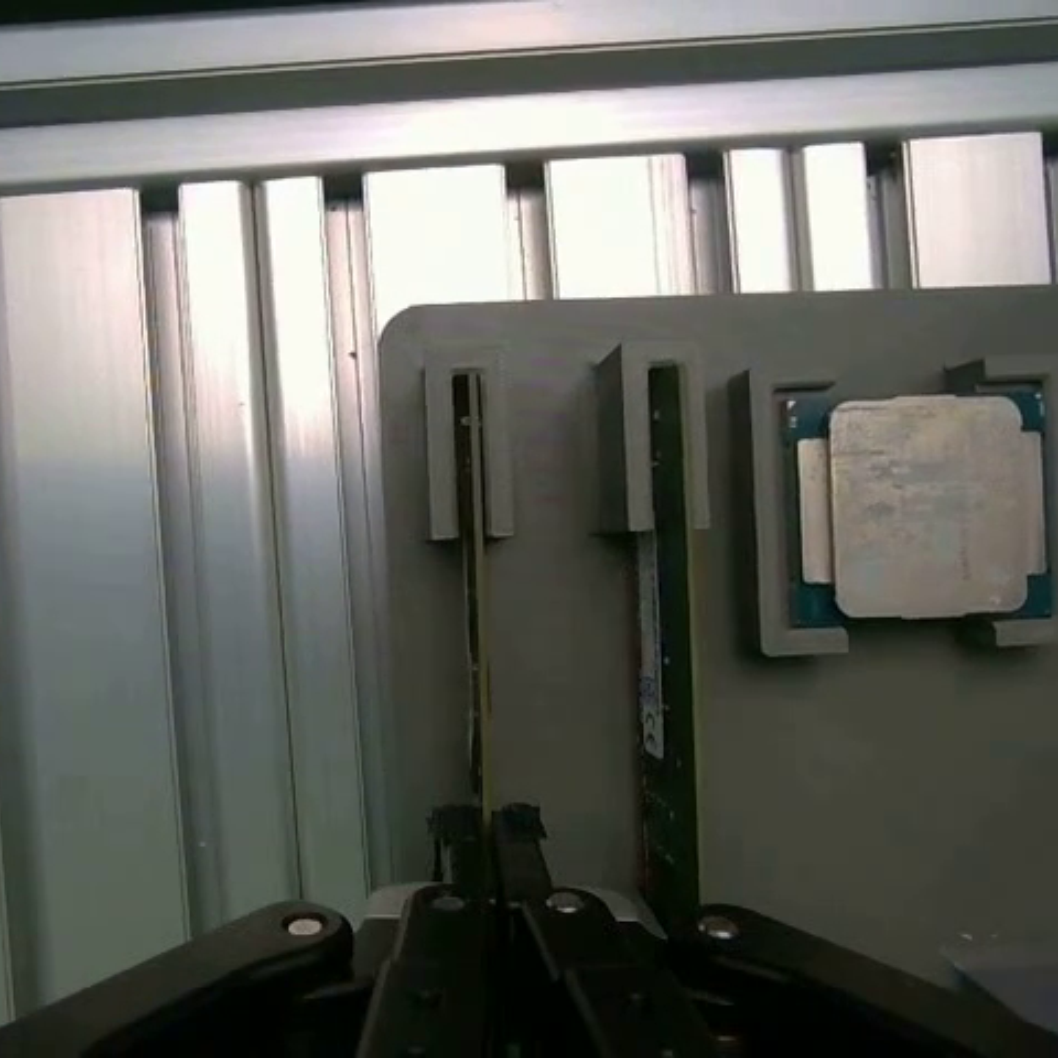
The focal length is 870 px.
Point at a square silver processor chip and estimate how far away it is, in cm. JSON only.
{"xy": [937, 474], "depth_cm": 16.8}
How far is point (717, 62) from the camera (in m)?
0.191
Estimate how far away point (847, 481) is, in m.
0.168
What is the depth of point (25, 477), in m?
0.188
